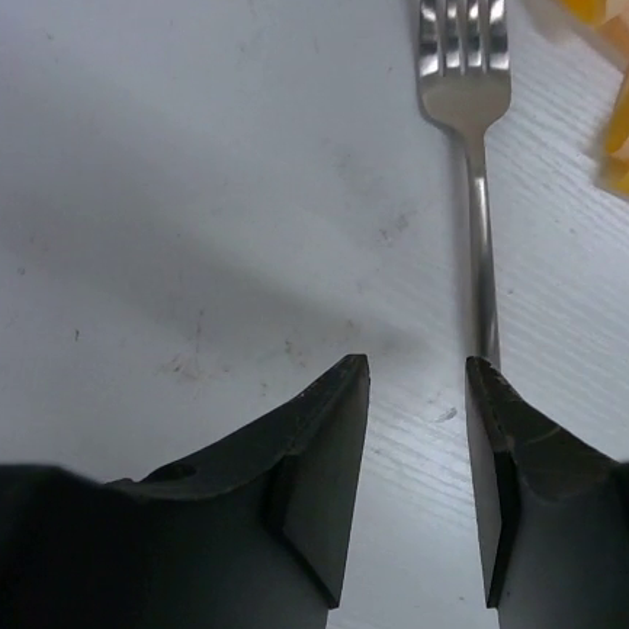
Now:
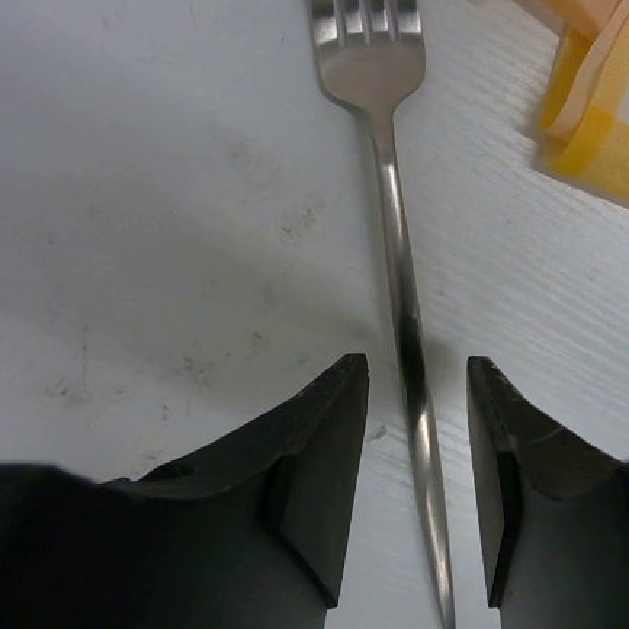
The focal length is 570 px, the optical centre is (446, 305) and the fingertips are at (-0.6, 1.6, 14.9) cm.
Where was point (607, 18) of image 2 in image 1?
out of view
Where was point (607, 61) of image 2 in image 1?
out of view
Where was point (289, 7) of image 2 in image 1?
[398, 42]
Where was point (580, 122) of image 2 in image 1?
out of view
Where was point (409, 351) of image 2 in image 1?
[485, 342]
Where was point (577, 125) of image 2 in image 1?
out of view
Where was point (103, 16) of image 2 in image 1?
[241, 44]
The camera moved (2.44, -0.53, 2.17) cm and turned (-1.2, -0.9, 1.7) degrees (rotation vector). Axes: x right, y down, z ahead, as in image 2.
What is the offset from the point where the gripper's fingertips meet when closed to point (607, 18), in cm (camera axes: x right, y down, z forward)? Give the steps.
Match in image 1: out of view, so can't triangulate
Depth by eye ~ 13.5 cm
Right of the camera = (x - centre x) * depth / focal length = (607 - 446) * 13.5 / 570 = 3.8 cm
Down from the camera = (y - centre y) * depth / focal length = (18 - 305) * 13.5 / 570 = -6.8 cm
From the fingertips = (right, down, depth) - fingertips = (3.8, -6.8, 13.5) - (-0.6, 1.6, 14.9) = (4.4, -8.4, -1.4) cm
Would closing now pinch that exact spot? no
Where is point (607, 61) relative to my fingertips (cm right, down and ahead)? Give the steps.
Match in image 1: out of view, so can't triangulate
Depth by eye ~ 13.7 cm
Right of the camera = (x - centre x) * depth / focal length = (607 - 446) * 13.7 / 570 = 3.9 cm
Down from the camera = (y - centre y) * depth / focal length = (61 - 305) * 13.7 / 570 = -5.9 cm
From the fingertips = (right, down, depth) - fingertips = (3.9, -5.9, 13.7) - (-0.6, 1.6, 14.9) = (4.5, -7.5, -1.2) cm
Would closing now pinch that exact spot? no
